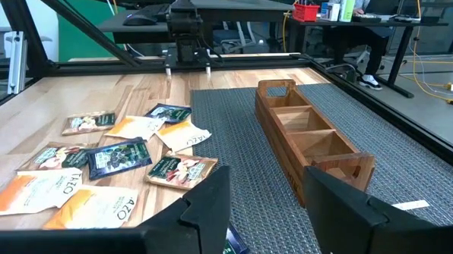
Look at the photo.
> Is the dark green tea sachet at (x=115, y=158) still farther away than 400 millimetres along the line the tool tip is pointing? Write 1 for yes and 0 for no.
0
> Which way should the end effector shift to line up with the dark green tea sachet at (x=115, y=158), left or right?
left
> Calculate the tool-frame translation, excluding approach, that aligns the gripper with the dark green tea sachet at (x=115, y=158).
left 193 millimetres, down 97 millimetres
